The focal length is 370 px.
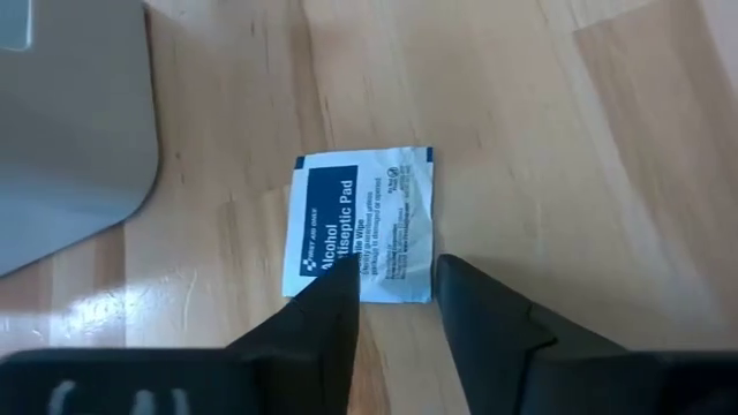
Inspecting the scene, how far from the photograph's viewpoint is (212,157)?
146 mm

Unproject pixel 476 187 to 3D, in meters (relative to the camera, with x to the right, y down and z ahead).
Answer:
(0.031, -0.007, 0.110)

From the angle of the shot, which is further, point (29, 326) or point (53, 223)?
point (29, 326)

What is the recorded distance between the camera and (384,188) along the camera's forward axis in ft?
0.39

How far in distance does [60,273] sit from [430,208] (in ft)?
0.54

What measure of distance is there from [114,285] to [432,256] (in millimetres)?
129

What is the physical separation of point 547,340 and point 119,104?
6.34 inches

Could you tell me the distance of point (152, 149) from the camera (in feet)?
0.50

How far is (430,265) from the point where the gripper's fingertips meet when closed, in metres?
0.008

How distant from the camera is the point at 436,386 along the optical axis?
10.3 centimetres

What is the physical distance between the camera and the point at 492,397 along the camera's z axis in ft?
0.24

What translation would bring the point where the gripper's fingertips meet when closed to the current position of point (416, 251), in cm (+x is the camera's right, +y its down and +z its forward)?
(0.3, -0.7, 0.2)

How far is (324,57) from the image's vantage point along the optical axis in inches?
5.41

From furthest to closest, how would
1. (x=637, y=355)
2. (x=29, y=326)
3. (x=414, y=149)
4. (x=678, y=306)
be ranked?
(x=29, y=326) > (x=414, y=149) > (x=678, y=306) > (x=637, y=355)

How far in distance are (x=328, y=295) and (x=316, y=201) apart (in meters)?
0.06

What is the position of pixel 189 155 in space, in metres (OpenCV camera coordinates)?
(-0.073, -0.023, 0.150)

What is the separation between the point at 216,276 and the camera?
0.13 meters

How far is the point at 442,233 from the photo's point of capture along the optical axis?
0.365ft

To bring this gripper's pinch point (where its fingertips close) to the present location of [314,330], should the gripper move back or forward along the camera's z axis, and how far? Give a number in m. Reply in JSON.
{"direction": "back", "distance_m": 0.046}

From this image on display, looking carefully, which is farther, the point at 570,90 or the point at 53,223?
the point at 53,223

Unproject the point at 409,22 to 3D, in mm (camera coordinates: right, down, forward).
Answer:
(13, -65, 128)

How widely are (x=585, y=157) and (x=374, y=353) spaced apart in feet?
0.27

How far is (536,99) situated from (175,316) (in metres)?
0.14

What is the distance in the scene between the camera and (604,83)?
0.10 meters

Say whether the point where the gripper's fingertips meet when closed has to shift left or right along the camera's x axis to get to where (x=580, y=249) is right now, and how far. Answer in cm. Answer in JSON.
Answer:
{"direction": "right", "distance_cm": 4.5}

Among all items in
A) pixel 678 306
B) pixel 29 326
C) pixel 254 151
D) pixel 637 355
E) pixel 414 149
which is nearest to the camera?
pixel 637 355

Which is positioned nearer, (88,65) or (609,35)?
(609,35)
